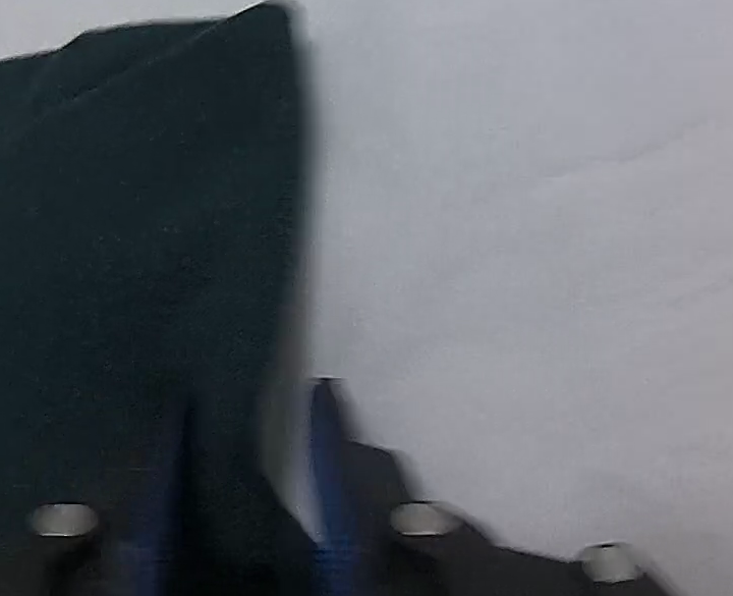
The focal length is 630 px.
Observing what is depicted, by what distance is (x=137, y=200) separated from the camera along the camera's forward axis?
150 millimetres

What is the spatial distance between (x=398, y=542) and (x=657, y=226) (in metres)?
0.103

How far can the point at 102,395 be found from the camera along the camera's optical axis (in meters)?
0.124

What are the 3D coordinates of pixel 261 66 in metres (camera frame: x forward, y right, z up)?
(0.169, -0.028, 0.065)

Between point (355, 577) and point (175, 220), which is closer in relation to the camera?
point (355, 577)

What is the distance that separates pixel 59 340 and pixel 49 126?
0.268ft

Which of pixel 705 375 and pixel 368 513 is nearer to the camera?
pixel 368 513

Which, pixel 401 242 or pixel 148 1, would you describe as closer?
pixel 401 242

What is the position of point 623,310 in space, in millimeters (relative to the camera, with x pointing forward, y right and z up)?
(135, 58, -3)

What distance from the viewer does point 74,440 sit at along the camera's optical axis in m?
0.120

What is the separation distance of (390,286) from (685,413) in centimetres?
7.3

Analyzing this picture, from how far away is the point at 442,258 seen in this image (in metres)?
0.149

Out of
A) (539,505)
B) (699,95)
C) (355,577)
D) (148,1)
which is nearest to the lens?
(355,577)

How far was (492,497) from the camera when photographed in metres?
0.121

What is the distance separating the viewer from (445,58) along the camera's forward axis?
0.587ft

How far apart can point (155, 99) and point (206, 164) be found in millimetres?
37

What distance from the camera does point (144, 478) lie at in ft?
0.285

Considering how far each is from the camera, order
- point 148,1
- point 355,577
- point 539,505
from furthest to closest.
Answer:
point 148,1
point 539,505
point 355,577

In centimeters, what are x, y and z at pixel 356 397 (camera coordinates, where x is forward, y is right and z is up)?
(13.6, -0.2, -2.1)

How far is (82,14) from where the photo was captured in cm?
23.2

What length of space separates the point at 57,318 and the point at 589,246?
4.96 inches

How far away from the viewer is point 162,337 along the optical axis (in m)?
0.128

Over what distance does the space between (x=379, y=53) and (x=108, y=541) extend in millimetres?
158
